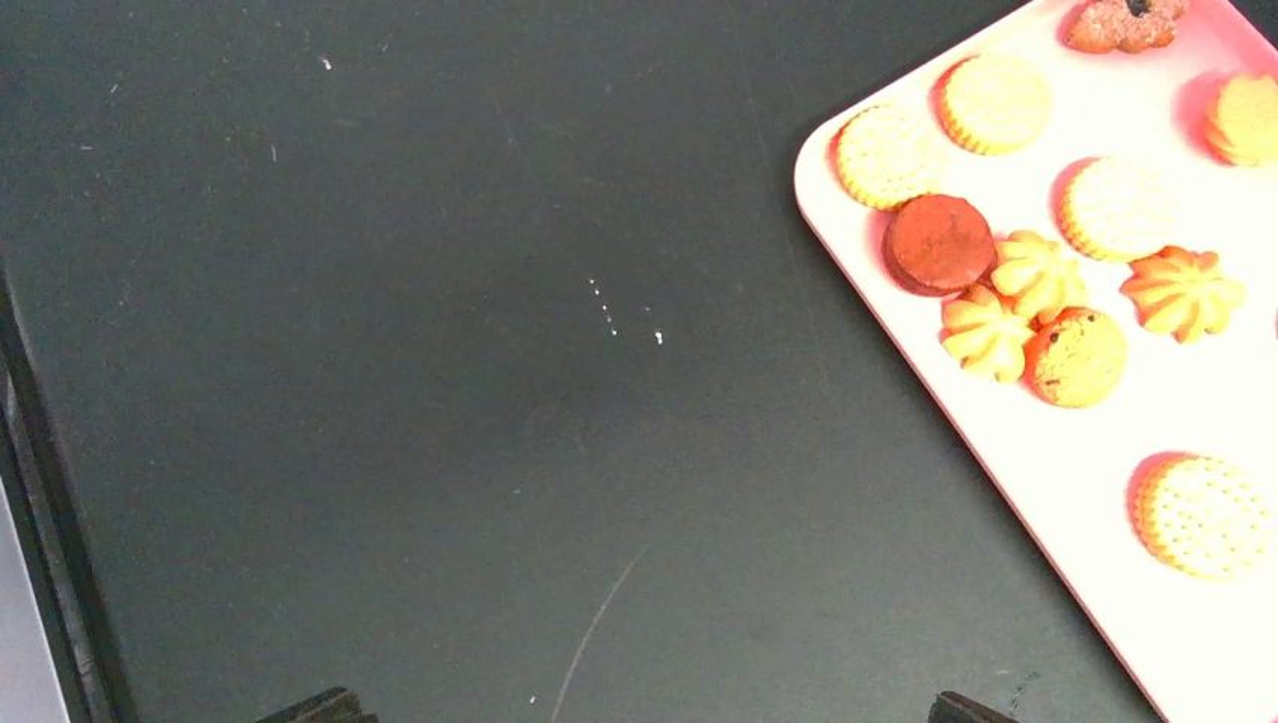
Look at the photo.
**I need the brown cookie seen at (938, 240) at the pink tray seen at (1186, 628). Do I move it left or right in the picture?**
Right.

**Along the camera's axes, how far is it from the orange cookie seen at (1076, 350) to the pink tray seen at (1186, 628) in each of left/right, up/down and forward/back? Answer in centimetres. A rough figure will do.**
Right 4 cm; down 11 cm; back 1 cm.

**Does the orange cookie seen at (1076, 350) measure more than 6 cm in width? Yes or no?**
No.

